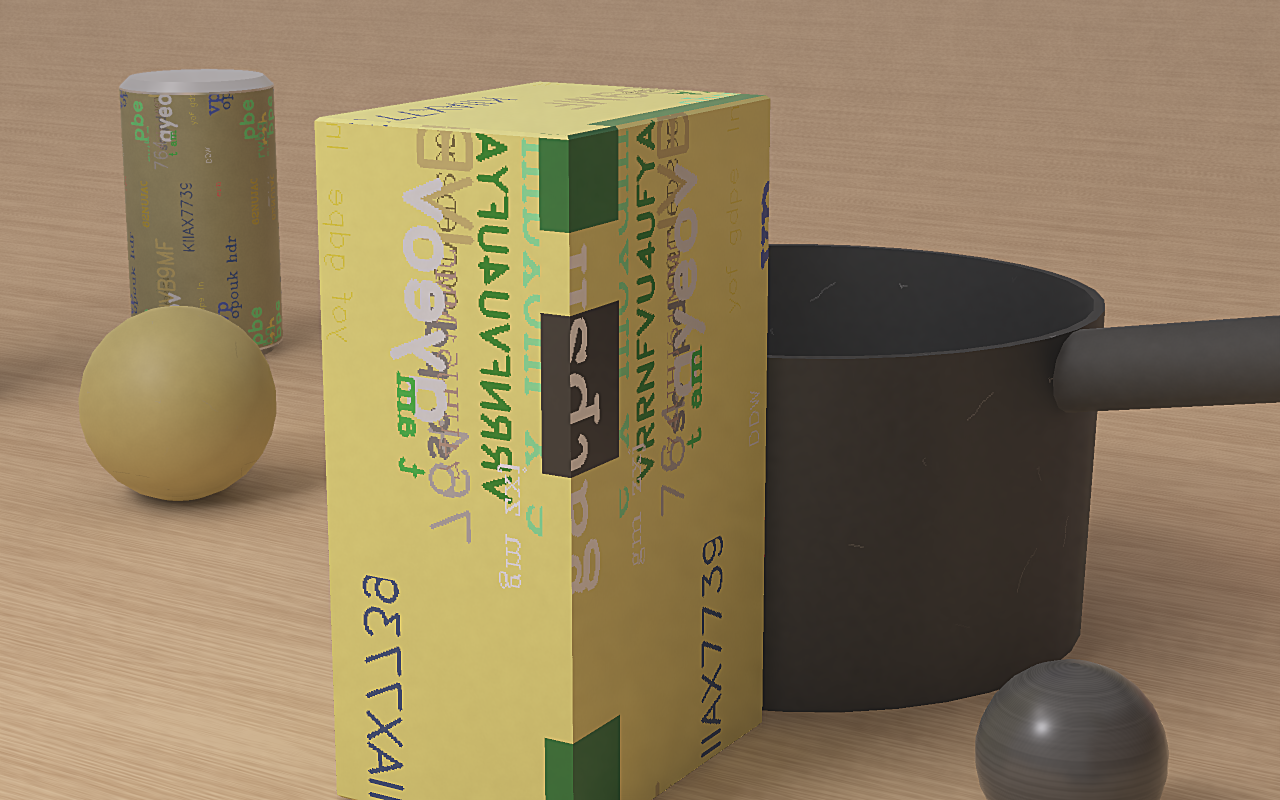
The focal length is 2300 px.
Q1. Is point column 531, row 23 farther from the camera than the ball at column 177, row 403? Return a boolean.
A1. true

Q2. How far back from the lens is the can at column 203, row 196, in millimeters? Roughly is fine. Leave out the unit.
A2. 980

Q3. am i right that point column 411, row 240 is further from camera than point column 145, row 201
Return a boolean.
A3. false

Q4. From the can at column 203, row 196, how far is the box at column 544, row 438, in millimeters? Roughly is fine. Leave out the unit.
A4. 522

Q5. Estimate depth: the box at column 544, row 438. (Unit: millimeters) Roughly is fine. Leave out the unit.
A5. 494

